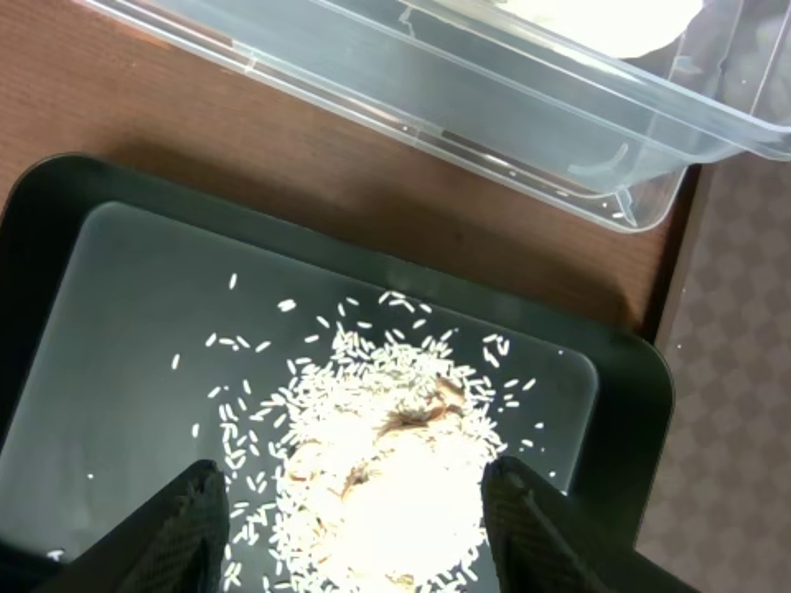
how much distance between gripper fingers and the black tray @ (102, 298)
Reply in plain English. Estimated at 18.3 cm.
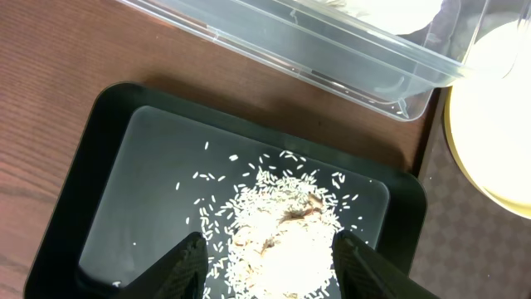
how much distance between gripper fingers and the black tray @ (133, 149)
Reply in plain English. Estimated at 18.9 cm.
